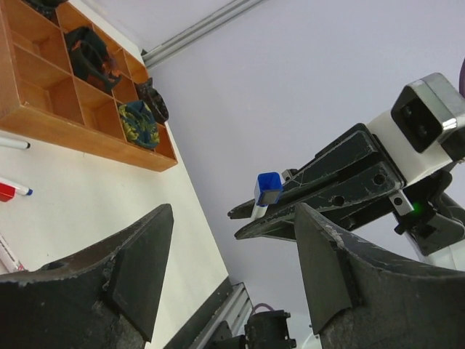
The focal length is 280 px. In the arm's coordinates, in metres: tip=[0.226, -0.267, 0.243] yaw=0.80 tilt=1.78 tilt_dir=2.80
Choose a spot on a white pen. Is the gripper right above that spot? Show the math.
White pen: pixel (5, 142)
Where the gripper would land: left of the picture
Error right in the picture ~ -0.106 m (as if seen from straight overhead; perspective puts the point's pixel right of the landing spot)
Error up in the picture ~ 0.162 m
Picture right, in the arm's axes = (cos(yaw), sin(yaw)) = (cos(0.80), sin(0.80)) = (0.697, 0.717)
Picture up, in the arm's axes = (-sin(yaw), cos(yaw)) = (-0.717, 0.697)
Move = error right * picture right + error up * picture up = -0.106 * (0.697, 0.717) + 0.162 * (-0.717, 0.697) = (-0.190, 0.037) m
Goal = tip + move = (0.226, -0.267) + (-0.190, 0.037) = (0.036, -0.230) m
Length of the move = sqrt((-0.190)**2 + 0.037**2) = 0.194 m
Lined up (within 0.02 m)? 0.194 >= 0.02, so no
